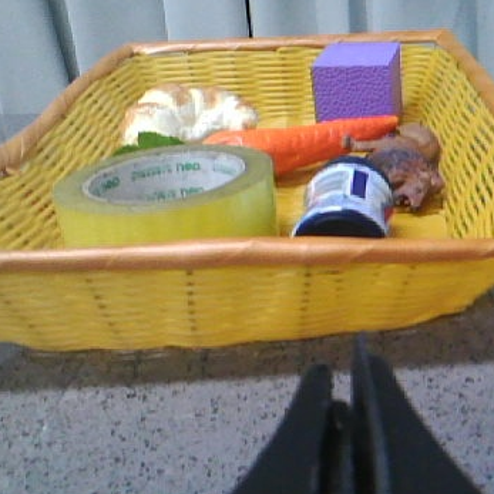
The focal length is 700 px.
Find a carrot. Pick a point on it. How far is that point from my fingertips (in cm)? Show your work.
Where the fingertips would meet: at (352, 415), depth: about 11.7 cm
Carrot: at (296, 147), depth: about 47.2 cm
Ahead = object depth - fingertip depth = 47.2 - 11.7 = 35.5 cm
Right of the fingertips: about -2.8 cm
Down from the fingertips: about -8.3 cm
Distance = sqrt(ahead^2 + right^2 + down^2) = sqrt(35.5^2 + (-2.8)^2 + (-8.3)^2) = 36.6 cm
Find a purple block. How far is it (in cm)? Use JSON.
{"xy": [356, 74], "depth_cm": 51.1}
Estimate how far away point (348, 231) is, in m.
0.317
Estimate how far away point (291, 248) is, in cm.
25.7
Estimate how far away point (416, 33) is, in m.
0.603
